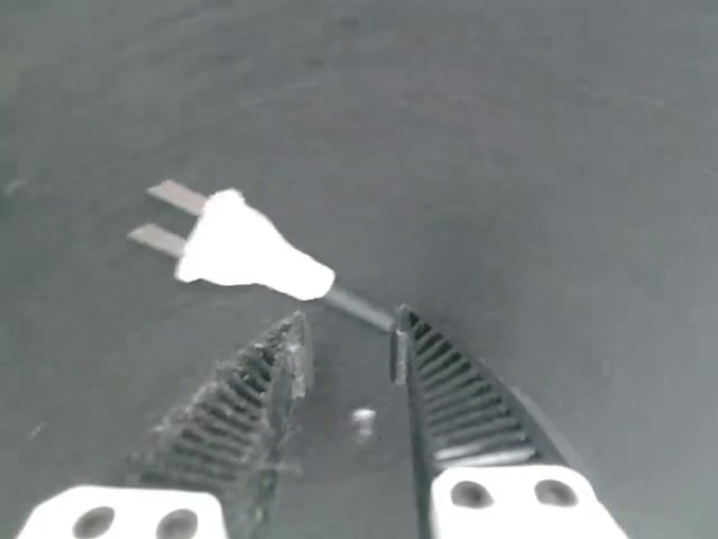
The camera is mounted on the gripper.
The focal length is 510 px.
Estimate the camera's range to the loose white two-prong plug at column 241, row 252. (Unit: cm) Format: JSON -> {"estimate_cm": 15.0}
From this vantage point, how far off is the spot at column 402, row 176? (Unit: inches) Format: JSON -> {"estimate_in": 6.4}
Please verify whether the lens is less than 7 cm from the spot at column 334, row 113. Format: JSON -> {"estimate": false}
